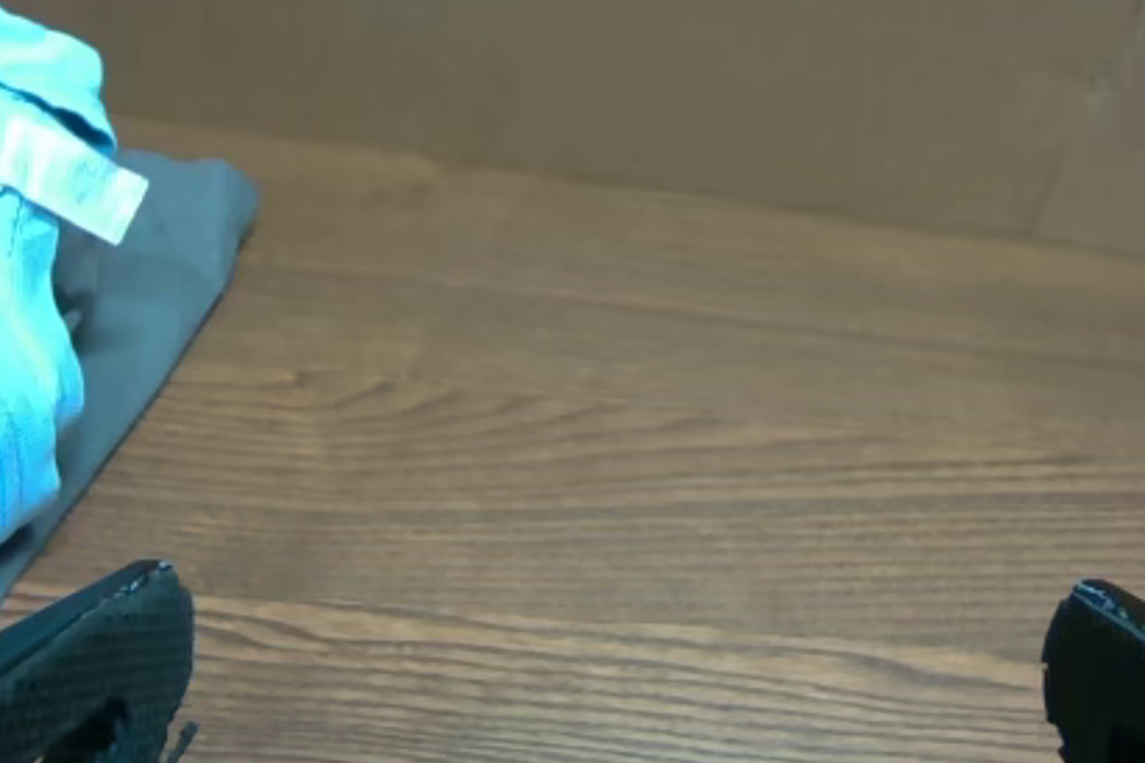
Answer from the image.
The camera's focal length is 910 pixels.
sensor-to-white care label at (57, 171) distance	304 millimeters.
the white care label at (57, 171) real width	27 millimeters.
